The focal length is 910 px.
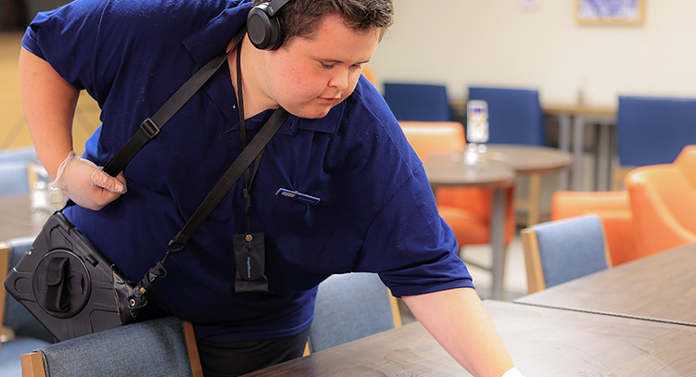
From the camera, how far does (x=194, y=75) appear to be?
1463 millimetres

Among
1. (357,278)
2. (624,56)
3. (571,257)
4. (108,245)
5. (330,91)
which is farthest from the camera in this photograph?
(624,56)

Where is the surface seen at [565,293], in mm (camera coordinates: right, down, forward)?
(500, 241, 2109)

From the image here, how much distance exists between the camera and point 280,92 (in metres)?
1.33

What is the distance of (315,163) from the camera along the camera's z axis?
4.75 feet

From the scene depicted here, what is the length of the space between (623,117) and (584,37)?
1.12 meters

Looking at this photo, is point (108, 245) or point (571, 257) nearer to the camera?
point (108, 245)

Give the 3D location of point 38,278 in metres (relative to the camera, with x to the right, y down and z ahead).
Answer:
(-0.55, 0.16, 1.58)

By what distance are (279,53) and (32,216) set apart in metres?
2.17

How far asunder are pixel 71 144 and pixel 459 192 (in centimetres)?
340

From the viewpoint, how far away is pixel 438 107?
6.97 m

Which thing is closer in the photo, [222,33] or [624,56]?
[222,33]

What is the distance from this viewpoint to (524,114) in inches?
262

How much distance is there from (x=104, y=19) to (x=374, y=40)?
474mm

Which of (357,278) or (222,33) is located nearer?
(222,33)

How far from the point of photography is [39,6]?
6380 mm

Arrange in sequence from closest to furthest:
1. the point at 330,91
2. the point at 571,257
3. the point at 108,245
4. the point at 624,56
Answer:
the point at 330,91
the point at 108,245
the point at 571,257
the point at 624,56

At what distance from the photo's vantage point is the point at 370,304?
2169 mm

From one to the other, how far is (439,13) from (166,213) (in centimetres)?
652

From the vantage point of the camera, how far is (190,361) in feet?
5.31

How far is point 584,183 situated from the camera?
7003 millimetres

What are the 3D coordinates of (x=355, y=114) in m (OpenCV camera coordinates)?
(0.01, -0.12, 1.45)

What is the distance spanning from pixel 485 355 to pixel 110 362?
1.97 ft
